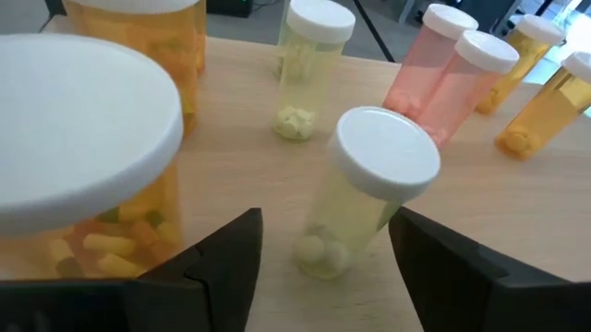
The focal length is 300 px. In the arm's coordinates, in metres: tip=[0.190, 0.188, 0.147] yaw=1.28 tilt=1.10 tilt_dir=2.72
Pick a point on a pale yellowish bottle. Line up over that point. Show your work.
Pale yellowish bottle: pixel (355, 207)
Going straight down, the gripper lands at: (326, 220)
Error right in the image ≈ -0.004 m
Error up in the image ≈ -0.016 m, ignoring height (the point only appears above the landing spot because of the viewpoint)
Image right, in the arm's axes = (cos(yaw), sin(yaw)) = (cos(1.28), sin(1.28)) = (0.287, 0.958)
Image up, in the arm's axes = (-sin(yaw), cos(yaw)) = (-0.958, 0.287)
Move = error right × image right + error up × image up = -0.004 × (0.287, 0.958) + (-0.016) × (-0.958, 0.287) = (0.014, -0.008) m
New position = tip + move = (0.190, 0.188) + (0.014, -0.008) = (0.204, 0.180) m
Length of the move = √(0.014² + (-0.008)²) = 0.016 m
Lined up already (within 0.02 m)? 0.016 < 0.02, so yes
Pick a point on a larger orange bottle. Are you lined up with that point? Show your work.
Larger orange bottle: pixel (83, 175)
Going straight down, the gripper lands at: (326, 220)
Error right in the image ≈ -0.055 m
Error up in the image ≈ -0.031 m, ignoring height (the point only appears above the landing spot because of the viewpoint)
Image right, in the arm's axes = (cos(yaw), sin(yaw)) = (cos(1.28), sin(1.28)) = (0.287, 0.958)
Image up, in the arm's axes = (-sin(yaw), cos(yaw)) = (-0.958, 0.287)
Move = error right × image right + error up × image up = -0.055 × (0.287, 0.958) + (-0.031) × (-0.958, 0.287) = (0.014, -0.062) m
New position = tip + move = (0.190, 0.188) + (0.014, -0.062) = (0.204, 0.126) m
Length of the move = √(0.014² + (-0.062)²) = 0.064 m
Lined up (within 0.02 m)? 0.064 ≥ 0.02, so no
